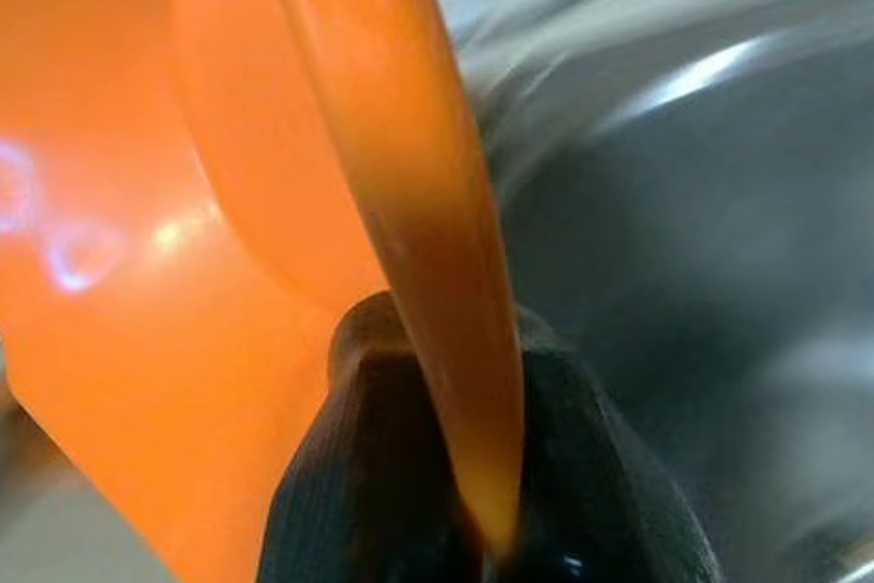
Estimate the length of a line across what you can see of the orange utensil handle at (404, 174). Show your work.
Real size ≈ 1.0 cm
Edges: (355, 192), (480, 148)
Size in pixels = √((480 − 355)² + (192 − 148)²) = 133 px
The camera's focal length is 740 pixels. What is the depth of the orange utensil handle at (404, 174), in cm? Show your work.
Distance from the camera = focal length × real size / size in pixels = 740 × 1.0 / 133 = 5.6 cm
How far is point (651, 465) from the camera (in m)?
0.062
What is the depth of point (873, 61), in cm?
27.2
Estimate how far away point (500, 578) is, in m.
0.061
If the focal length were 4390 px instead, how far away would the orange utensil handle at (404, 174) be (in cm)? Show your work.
Distance from the camera = focal length × real size / size in pixels = 4390 × 1.0 / 133 = 33.0 cm
